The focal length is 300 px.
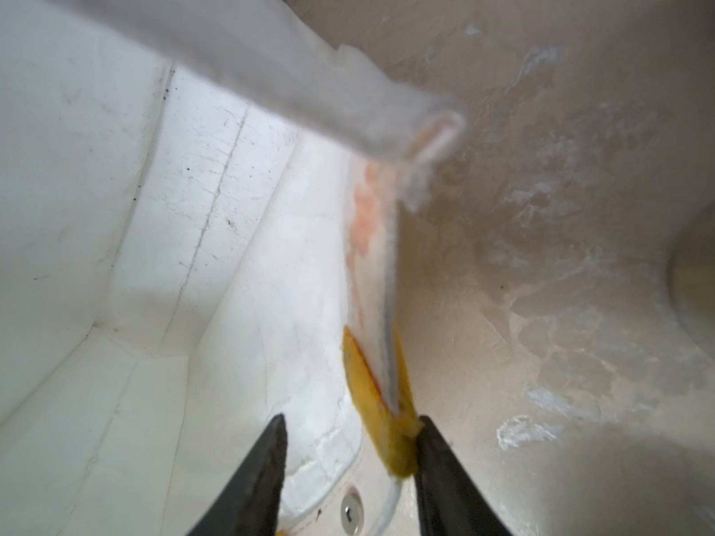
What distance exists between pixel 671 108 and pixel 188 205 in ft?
0.842

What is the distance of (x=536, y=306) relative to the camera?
0.534 ft

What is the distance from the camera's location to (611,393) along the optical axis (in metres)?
0.144

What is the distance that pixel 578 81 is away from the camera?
157mm

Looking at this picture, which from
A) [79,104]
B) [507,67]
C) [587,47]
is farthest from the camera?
[507,67]

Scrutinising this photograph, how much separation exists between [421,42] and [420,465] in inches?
9.18

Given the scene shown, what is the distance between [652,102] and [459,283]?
4.63 inches

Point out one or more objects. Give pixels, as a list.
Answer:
- bag (65, 186)

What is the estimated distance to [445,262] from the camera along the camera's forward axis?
19.1 cm

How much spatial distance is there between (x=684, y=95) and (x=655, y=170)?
0.031m

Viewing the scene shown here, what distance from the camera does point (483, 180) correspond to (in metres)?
0.180

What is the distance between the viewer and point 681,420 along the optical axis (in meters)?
0.131

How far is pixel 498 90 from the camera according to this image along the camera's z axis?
0.178 m

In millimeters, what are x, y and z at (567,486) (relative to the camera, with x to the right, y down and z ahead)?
(104, 100, 152)

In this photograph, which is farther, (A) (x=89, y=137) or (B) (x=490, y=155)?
(B) (x=490, y=155)

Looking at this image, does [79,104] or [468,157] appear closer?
[79,104]

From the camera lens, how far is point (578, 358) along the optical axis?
0.497 ft

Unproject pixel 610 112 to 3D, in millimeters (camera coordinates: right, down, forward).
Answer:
(123, -71, 149)
